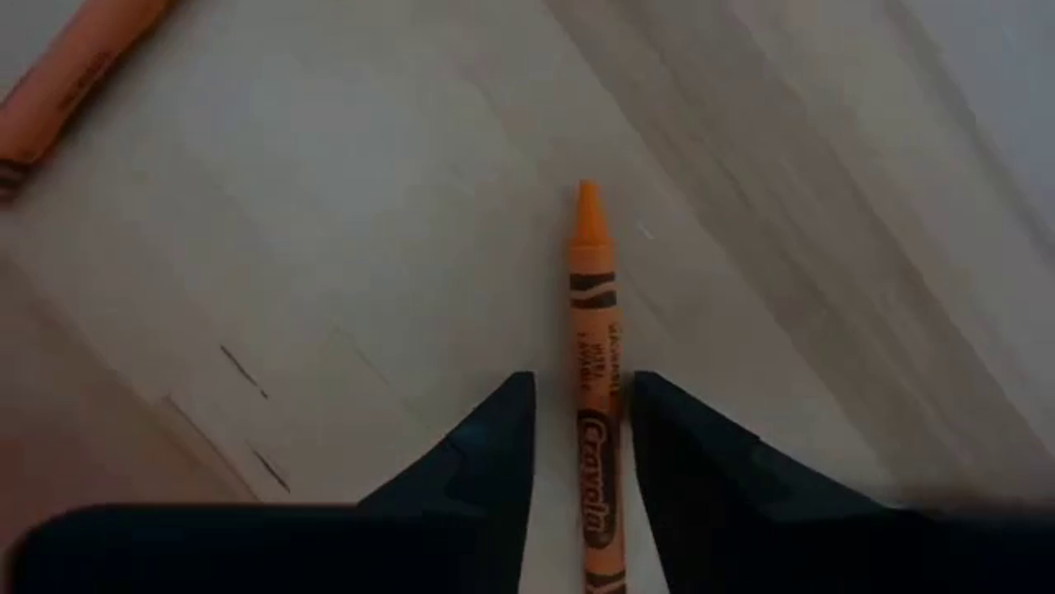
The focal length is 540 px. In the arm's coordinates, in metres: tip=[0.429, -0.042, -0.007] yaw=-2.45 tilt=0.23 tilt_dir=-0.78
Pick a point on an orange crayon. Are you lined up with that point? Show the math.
Orange crayon: at (592, 396)
Where the gripper would land: (586, 389)
Error right in the image: about 0.001 m
Error up in the image: about 0.001 m
Image right, in the arm's axes = (cos(yaw), sin(yaw)) = (cos(-2.45), sin(-2.45)) = (-0.770, -0.638)
Image up, in the arm's axes = (-sin(yaw), cos(yaw)) = (0.638, -0.770)
Move = error right * image right + error up * image up = 0.001 * (-0.770, -0.638) + 0.001 * (0.638, -0.770) = (0.000, -0.001) m
Target = tip + move = (0.429, -0.042) + (0.000, -0.001) = (0.429, -0.043) m
Length of the move = sqrt(0.000^2 + (-0.001)^2) = 0.001 m
Lined up (within 0.02 m)? 0.001 < 0.02, so yes
